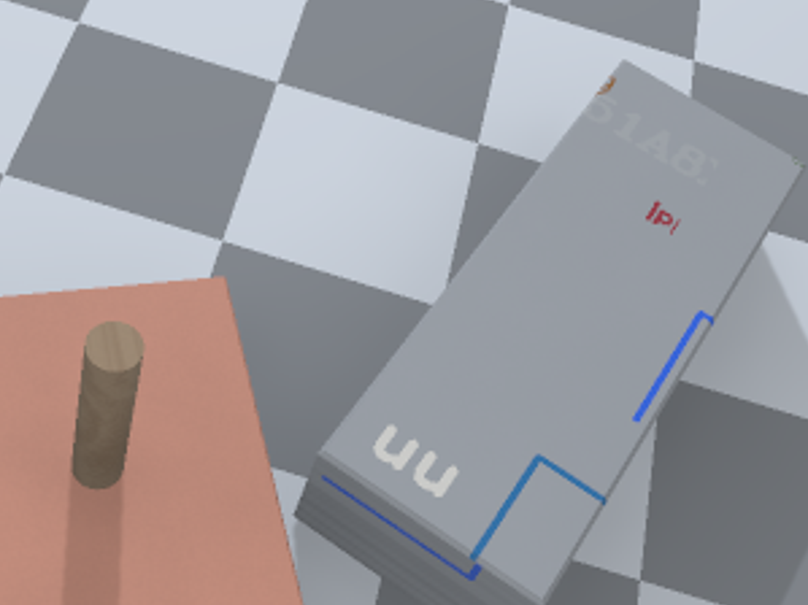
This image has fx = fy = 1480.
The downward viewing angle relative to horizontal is 53 degrees.
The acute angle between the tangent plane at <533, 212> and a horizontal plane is 1 degree.
